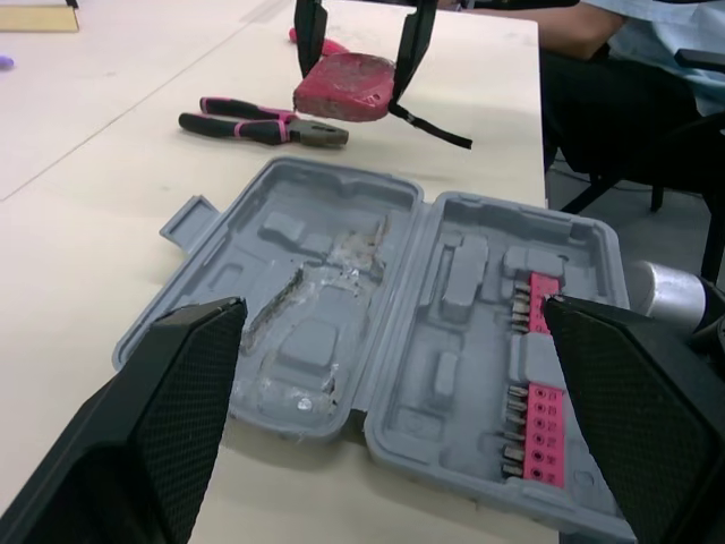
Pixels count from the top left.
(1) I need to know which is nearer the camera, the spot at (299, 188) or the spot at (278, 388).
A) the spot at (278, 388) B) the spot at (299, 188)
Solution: A)
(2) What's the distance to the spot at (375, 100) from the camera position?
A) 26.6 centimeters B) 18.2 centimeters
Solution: A)
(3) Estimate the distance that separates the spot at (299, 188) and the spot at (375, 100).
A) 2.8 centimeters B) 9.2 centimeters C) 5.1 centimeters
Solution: B)
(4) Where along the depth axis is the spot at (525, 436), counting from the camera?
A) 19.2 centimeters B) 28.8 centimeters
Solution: A)
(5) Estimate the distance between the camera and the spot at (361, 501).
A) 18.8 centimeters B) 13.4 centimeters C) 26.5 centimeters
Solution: A)
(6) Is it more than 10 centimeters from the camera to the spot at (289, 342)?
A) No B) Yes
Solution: B)
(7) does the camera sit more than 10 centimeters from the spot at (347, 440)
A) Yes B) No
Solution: A)
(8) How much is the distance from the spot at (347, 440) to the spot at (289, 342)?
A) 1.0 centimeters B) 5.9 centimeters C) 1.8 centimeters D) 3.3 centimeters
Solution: B)
